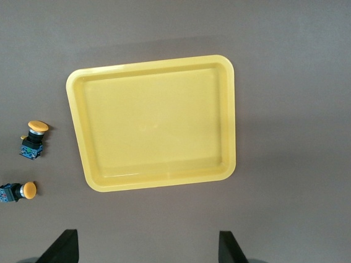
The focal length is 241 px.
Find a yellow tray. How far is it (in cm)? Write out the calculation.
Pixel: (153, 64)
Edges: (75, 133), (235, 115)
Apparent size = √((235 − 75)² + (133 − 115)²) = 161 px
Physical size ≈ 33.6 cm
Distance from the camera = focal length × physical size / apparent size = 241 × 33.6 / 161 = 50.3 cm
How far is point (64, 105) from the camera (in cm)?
50.9
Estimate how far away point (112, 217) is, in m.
0.589
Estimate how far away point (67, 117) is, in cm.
51.6
